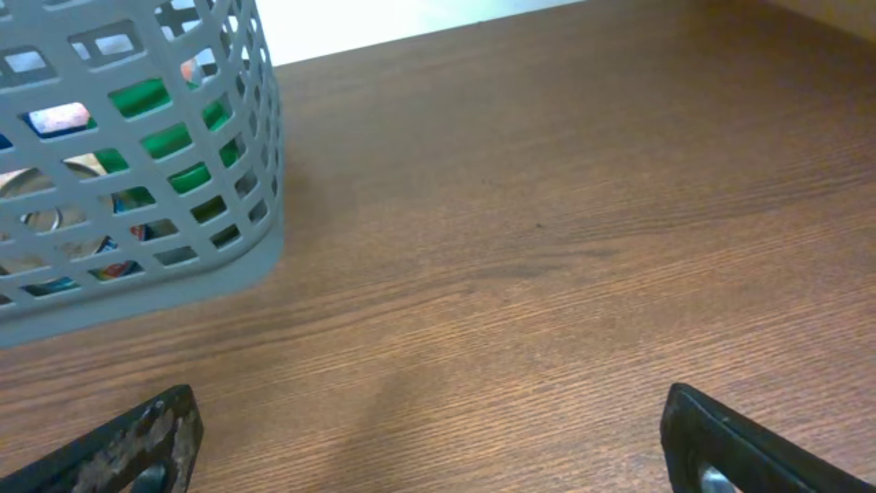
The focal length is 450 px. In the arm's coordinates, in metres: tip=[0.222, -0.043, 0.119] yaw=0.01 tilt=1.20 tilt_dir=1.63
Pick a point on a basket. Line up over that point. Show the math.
Basket: at (151, 267)
Going straight down, the gripper lands: below the picture
Gap right in the picture ~ -0.182 m
Gap up in the picture ~ 0.132 m
Picture right, in the arm's axes = (cos(yaw), sin(yaw)) = (cos(0.01), sin(0.01)) = (1.000, 0.010)
Picture up, in the arm's axes = (-sin(yaw), cos(yaw)) = (-0.010, 1.000)
Move = gap right * picture right + gap up * picture up = -0.182 * (1.000, 0.010) + 0.132 * (-0.010, 1.000) = (-0.183, 0.130) m
New position = tip + move = (0.222, -0.043) + (-0.183, 0.130) = (0.039, 0.087) m
Distance to move = sqrt((-0.183)**2 + 0.130**2) = 0.224 m
Lined up already (within 0.02 m)? 0.224 >= 0.02, so no
